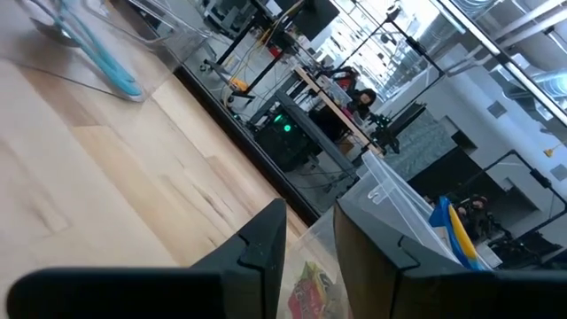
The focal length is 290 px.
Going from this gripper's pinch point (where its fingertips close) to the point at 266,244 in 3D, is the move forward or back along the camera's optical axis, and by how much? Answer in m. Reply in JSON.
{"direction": "back", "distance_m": 0.040}

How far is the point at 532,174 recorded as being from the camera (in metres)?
3.51

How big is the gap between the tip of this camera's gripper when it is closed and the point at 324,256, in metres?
0.12

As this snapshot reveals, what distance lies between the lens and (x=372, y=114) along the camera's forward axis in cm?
342.0

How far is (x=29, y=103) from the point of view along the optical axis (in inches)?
8.30

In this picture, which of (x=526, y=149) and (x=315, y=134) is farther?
(x=526, y=149)

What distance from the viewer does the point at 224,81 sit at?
343.9 cm

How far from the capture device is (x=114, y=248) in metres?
0.18

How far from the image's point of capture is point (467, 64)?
3.73 metres

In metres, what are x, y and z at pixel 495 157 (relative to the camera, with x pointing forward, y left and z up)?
(3.679, -2.727, 0.056)

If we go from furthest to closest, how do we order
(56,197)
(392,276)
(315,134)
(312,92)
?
(312,92)
(315,134)
(56,197)
(392,276)

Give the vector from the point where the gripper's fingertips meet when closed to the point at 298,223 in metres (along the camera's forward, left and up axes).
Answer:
(0.295, -0.010, -0.068)

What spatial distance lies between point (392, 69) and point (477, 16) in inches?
45.97

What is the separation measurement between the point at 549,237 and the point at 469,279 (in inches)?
191.23

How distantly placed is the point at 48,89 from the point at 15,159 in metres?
0.09

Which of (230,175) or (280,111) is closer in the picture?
(230,175)

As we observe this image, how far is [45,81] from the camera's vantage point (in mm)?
237

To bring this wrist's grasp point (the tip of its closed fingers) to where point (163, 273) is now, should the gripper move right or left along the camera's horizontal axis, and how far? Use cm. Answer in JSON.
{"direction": "left", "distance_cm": 2.5}

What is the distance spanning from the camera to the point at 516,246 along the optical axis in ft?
11.48

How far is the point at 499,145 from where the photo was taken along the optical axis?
12.024 ft

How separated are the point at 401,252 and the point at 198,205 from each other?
0.23 m

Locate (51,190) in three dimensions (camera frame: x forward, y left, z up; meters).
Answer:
(0.178, 0.145, -0.018)

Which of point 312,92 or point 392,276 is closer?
point 392,276

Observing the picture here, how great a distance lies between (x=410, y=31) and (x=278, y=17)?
1.93m

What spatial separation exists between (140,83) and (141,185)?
0.12m

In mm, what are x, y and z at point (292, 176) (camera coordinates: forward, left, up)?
(3153, -99, -165)

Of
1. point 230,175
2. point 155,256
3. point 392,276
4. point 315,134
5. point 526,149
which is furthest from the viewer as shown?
point 526,149
